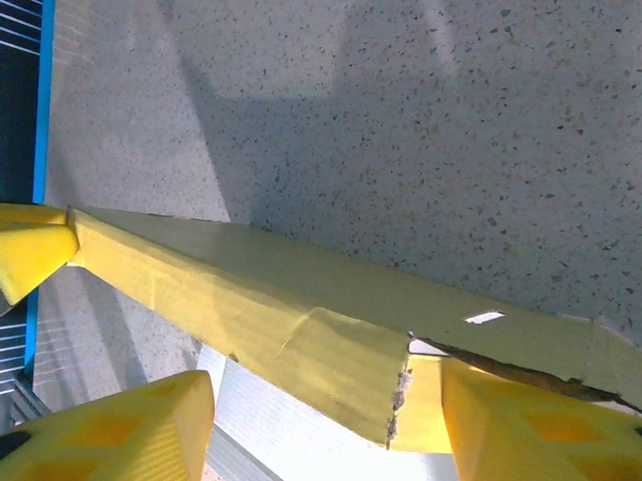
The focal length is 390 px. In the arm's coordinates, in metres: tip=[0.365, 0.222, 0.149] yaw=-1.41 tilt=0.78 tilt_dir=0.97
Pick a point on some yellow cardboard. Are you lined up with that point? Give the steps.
Yellow cardboard: pixel (317, 320)
Going straight down, the gripper lands at: (342, 383)
Offset right in the image ~ -0.007 m
Offset up in the image ~ 0.015 m
Image right, in the arm's axes = (cos(yaw), sin(yaw)) = (cos(-1.41), sin(-1.41)) = (0.160, -0.987)
Image up, in the arm's axes = (-sin(yaw), cos(yaw)) = (0.987, 0.160)
Move = offset right * image right + offset up * image up = -0.007 * (0.160, -0.987) + 0.015 * (0.987, 0.160) = (0.014, 0.009) m
Goal = tip + move = (0.365, 0.222) + (0.014, 0.009) = (0.379, 0.231) m
Length of the move = sqrt(0.014**2 + 0.009**2) = 0.017 m
Lined up (within 0.02 m)? 0.017 < 0.02, so yes
